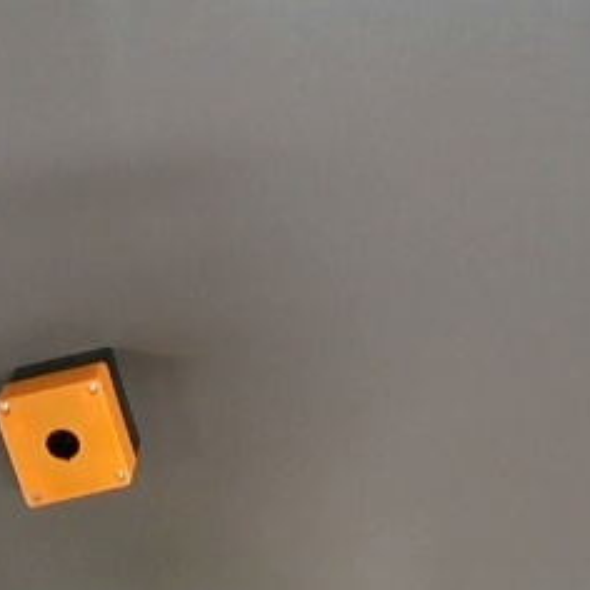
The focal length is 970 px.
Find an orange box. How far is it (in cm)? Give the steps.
Pixel: (66, 421)
Edge pixels: (48, 364), (87, 493)
Span in pixels = √((87 − 48)² + (493 − 364)²) = 135 px
Physical span ≈ 8.9 cm
Depth = focal length × physical span ÷ span in pixels = 970 × 8.9 ÷ 135 = 63.9 cm
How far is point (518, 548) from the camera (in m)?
0.74
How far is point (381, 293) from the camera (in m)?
0.67
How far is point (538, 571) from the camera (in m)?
0.74
